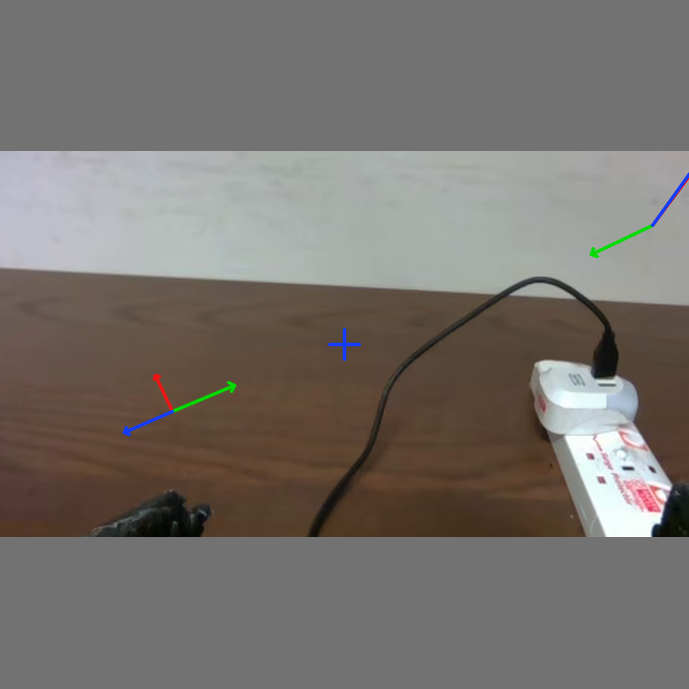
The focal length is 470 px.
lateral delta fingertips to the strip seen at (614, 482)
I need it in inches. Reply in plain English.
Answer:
Measured sideways from the fingers, the position of the strip seen at (614, 482) is 5.1 in right.
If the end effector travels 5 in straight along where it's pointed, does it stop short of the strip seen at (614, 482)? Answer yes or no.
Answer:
yes
